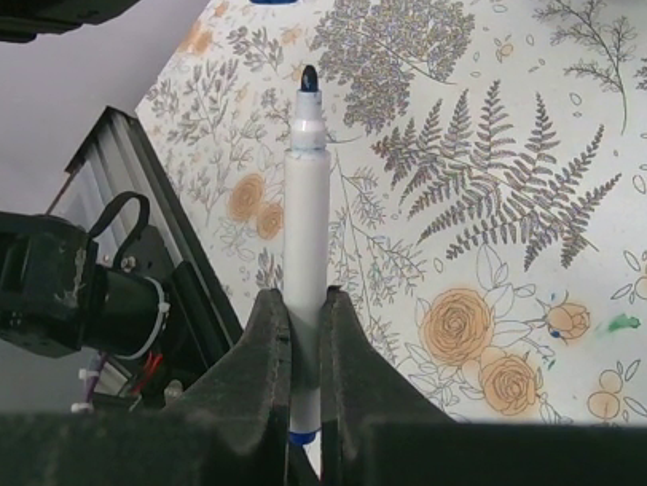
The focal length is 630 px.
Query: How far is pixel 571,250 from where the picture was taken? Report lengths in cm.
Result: 28.9
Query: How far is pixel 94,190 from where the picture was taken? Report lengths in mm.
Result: 673
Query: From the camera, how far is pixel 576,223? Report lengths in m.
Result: 0.292
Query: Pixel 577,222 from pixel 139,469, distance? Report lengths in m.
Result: 0.289
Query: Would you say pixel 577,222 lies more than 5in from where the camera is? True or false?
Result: True.
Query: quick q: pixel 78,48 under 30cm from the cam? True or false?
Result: False.
